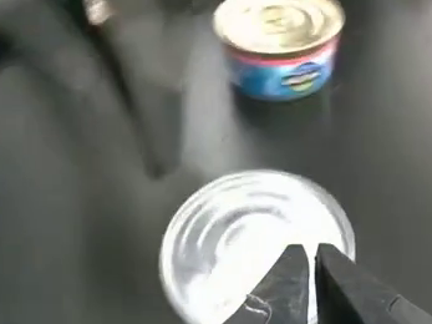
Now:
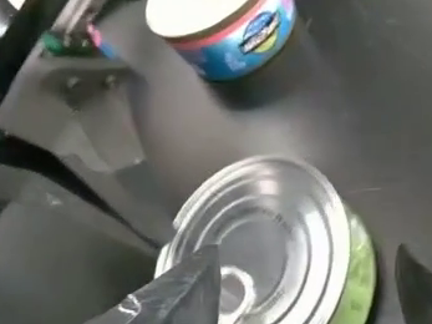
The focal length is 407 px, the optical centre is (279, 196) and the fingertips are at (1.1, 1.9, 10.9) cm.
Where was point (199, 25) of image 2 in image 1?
[260, 48]
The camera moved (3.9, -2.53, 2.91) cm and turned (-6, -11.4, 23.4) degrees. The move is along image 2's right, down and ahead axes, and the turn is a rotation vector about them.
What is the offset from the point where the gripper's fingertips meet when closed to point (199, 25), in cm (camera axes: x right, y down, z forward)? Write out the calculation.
Same point in image 1: (260, 48)
Lens distortion: small
With the camera's turn undone = (260, 48) rotated by (6, 11.4, -23.4) degrees = (271, 4)
Disparity in x = 271 − 199 = 72 px
Pixels from centre = 271 − 279 = -8 px
Depth = (focal length × move right − pixels from centre × move ahead) ÷ disparity = (407 × 3.9 − (-8) × 2.91) ÷ 72 = (1587.3 − (-23.28)) ÷ 72 = 1610.58 ÷ 72 = 22.4 cm
Right of the camera = (x − centre x) × depth ÷ focal length = (199 − 279) × 22.4 ÷ 407 = -4.4 cm
Down from the camera = (y − centre y) × depth ÷ focal length = (25 − 196) × 22.4 ÷ 407 = -9.4 cm
From the fingertips = (right, down, depth) − fingertips = (-4.4, -9.4, 22.4) − (1.1, 1.9, 10.9) = (-5.5, -11.3, 11.5) cm
If I closed now, would that point be between the fingertips? no
